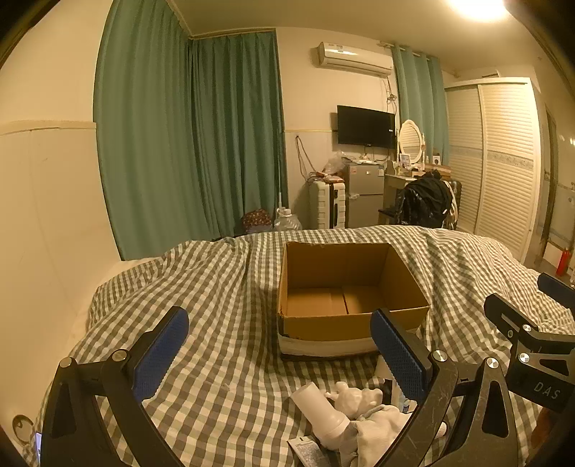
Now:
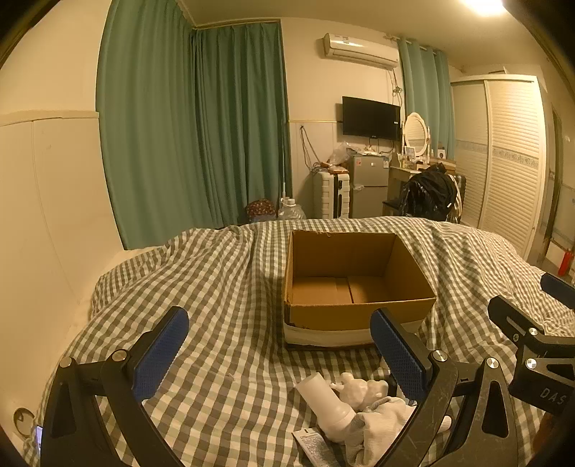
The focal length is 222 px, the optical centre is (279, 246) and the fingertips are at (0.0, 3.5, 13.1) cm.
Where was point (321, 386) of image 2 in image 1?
[316, 395]
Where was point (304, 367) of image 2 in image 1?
[299, 377]
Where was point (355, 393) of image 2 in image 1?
[350, 402]
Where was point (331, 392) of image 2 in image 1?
[326, 401]
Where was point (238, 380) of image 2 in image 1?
[233, 390]
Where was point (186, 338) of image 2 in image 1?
[182, 349]
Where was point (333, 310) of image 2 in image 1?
[327, 321]
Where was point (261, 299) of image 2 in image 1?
[256, 311]
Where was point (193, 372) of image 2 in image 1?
[189, 382]
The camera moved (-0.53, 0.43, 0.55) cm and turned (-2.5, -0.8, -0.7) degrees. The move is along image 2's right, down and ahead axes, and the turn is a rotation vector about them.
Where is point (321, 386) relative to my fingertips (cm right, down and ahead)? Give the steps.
In image 1: (316, 395)
Lens distortion: too large to triangulate
Estimated depth ≈ 20.9 cm
Right of the camera ≈ 4.8 cm
Down from the camera ≈ 15.7 cm
From the fingertips = (right, down, depth) − fingertips = (4.8, 15.7, 20.9) − (0.0, 3.5, 13.1) = (4.8, 12.2, 7.8) cm
If I closed now, would that point be between the fingertips? no
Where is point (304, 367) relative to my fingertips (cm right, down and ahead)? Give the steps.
In image 1: (299, 377)
Lens distortion: too large to triangulate
Estimated depth ≈ 28.9 cm
Right of the camera ≈ 3.8 cm
Down from the camera ≈ 17.8 cm
From the fingertips = (right, down, depth) − fingertips = (3.8, 17.8, 28.9) − (0.0, 3.5, 13.1) = (3.8, 14.3, 15.8) cm
If I closed now, would that point be between the fingertips? no
